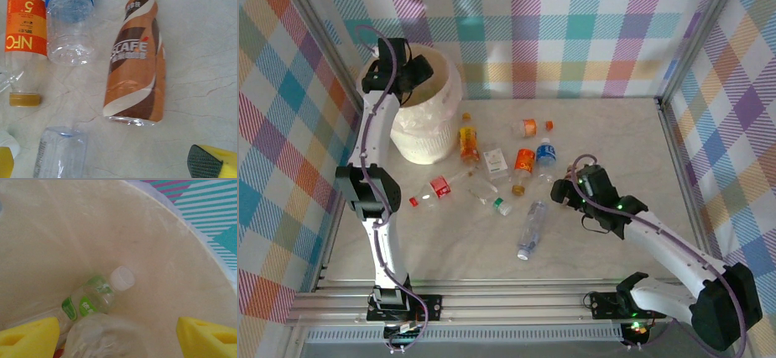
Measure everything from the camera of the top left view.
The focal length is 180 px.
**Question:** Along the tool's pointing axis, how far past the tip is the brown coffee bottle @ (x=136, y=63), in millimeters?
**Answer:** 85 mm.

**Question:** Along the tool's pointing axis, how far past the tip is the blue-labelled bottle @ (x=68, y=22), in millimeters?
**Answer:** 172 mm.

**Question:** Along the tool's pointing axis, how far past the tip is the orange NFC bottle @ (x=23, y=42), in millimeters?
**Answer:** 164 mm.

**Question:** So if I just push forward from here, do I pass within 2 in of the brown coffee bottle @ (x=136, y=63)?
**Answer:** yes

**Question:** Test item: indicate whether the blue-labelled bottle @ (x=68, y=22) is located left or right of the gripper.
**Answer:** Hmm, left.

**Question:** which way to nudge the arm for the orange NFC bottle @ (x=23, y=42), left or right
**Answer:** Confirmed: left.

